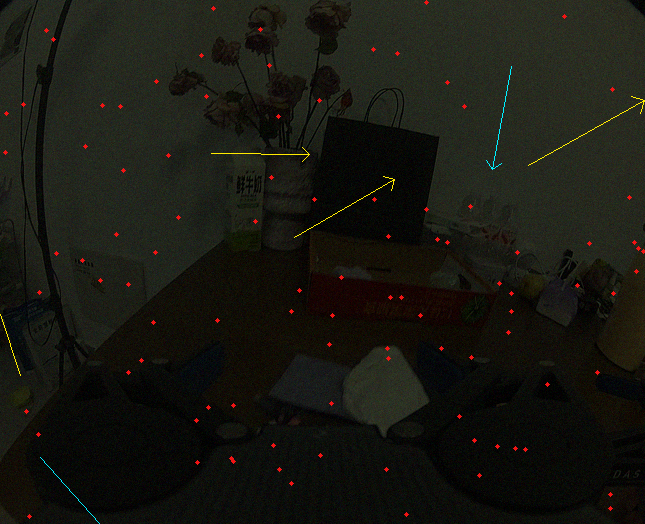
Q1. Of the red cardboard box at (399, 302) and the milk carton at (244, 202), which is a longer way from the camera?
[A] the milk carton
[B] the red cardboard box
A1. A

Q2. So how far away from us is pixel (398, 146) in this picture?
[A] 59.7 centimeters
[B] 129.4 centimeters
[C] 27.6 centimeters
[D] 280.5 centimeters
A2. A

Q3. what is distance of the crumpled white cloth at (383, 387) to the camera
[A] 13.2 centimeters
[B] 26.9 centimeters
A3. B

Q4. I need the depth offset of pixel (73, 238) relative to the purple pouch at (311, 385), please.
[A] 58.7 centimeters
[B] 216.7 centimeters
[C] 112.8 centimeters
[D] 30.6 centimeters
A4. A

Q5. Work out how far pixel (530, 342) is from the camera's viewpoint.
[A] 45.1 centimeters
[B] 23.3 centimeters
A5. A

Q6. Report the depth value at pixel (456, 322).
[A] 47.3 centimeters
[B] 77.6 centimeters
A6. A

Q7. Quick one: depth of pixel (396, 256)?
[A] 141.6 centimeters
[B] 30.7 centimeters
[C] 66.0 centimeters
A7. C

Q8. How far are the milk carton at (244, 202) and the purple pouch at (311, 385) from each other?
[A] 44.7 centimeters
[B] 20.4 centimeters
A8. A

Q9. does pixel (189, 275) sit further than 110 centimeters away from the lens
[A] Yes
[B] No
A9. B

